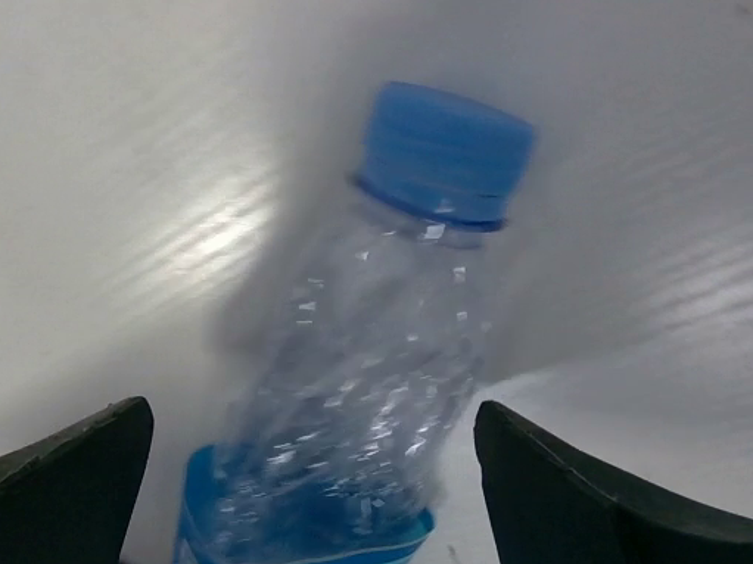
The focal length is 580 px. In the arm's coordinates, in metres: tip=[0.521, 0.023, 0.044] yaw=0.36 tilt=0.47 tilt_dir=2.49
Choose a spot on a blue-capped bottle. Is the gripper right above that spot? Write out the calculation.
Blue-capped bottle: at (317, 483)
Going straight down, the gripper lands at: (310, 414)
Offset right in the picture ≈ 0.003 m
Offset up in the picture ≈ -0.018 m
Picture right, in the arm's axes = (cos(yaw), sin(yaw)) = (cos(0.36), sin(0.36)) = (0.936, 0.352)
Picture up, in the arm's axes = (-sin(yaw), cos(yaw)) = (-0.352, 0.936)
Move = offset right × picture right + offset up × picture up = 0.003 × (0.936, 0.352) + (-0.018) × (-0.352, 0.936) = (0.009, -0.016) m
Target = tip + move = (0.521, 0.023) + (0.009, -0.016) = (0.530, 0.007) m
Length of the move = √(0.009² + (-0.016)²) = 0.018 m
Lined up (within 0.02 m)? 0.018 < 0.02, so yes
